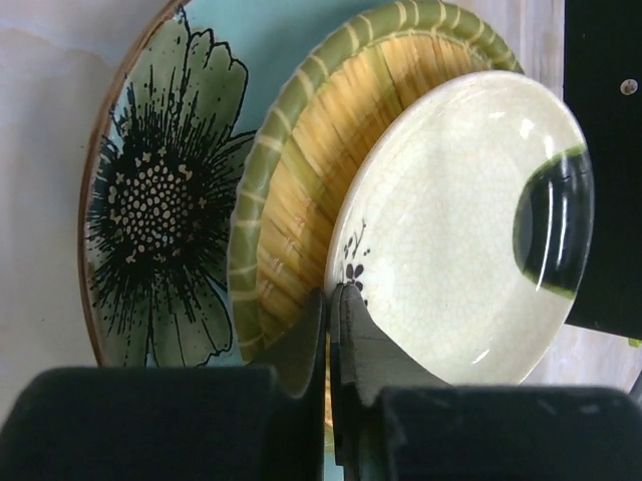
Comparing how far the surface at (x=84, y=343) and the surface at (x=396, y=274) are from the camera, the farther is the surface at (x=396, y=274).
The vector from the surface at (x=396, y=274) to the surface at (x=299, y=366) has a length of 10.1 cm.
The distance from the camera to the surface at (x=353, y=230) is 15.1 cm.
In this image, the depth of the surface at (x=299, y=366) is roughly 8.2 cm.
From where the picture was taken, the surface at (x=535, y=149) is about 19.2 cm away.
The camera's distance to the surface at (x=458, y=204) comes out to 18.7 cm.
